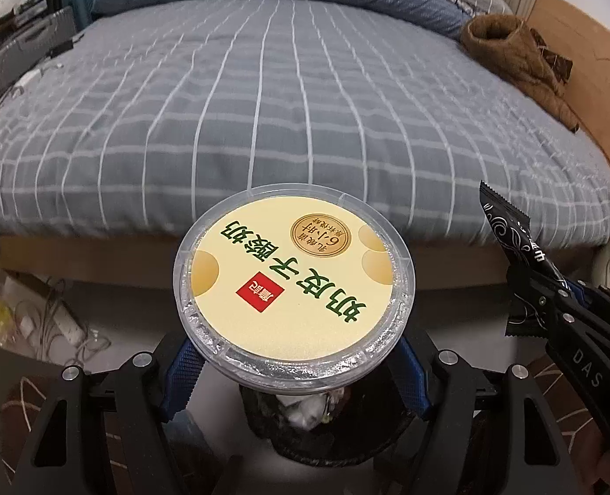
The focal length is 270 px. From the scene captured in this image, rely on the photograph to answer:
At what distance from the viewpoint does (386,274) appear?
3.80 inches

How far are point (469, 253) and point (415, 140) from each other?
199mm

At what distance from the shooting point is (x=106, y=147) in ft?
0.63

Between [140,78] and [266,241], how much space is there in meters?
0.32

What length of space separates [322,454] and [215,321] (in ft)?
1.26

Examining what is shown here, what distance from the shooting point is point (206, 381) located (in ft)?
1.85

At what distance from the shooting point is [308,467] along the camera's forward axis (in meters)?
0.49

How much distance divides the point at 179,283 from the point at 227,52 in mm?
366

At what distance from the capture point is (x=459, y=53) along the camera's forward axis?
1.951 ft

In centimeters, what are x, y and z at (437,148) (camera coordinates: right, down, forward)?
(13.6, -9.9, 23.9)

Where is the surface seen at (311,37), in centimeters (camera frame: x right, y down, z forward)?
(1.5, -37.7, 37.9)

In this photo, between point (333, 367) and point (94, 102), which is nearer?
point (333, 367)

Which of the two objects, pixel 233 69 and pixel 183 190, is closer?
pixel 183 190

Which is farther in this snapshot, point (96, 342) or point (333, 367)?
point (96, 342)

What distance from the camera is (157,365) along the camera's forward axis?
2.77 inches

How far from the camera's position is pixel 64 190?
0.18 m

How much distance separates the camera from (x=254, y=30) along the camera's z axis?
37.4 cm

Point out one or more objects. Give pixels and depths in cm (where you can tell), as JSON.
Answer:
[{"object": "yellow yogurt cup", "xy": [294, 285], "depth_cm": 9.0}, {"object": "power strip", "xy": [63, 325]}, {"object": "black-lined trash bin", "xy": [322, 439], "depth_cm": 39.2}, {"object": "bed", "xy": [275, 105], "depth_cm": 23.6}]
